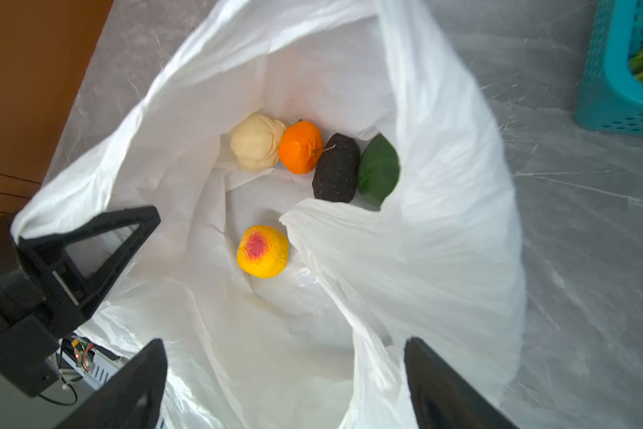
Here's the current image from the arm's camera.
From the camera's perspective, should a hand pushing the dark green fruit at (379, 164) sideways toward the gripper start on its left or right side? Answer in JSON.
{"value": "right"}
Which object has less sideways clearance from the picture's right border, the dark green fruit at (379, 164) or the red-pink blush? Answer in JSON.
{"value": "the dark green fruit"}
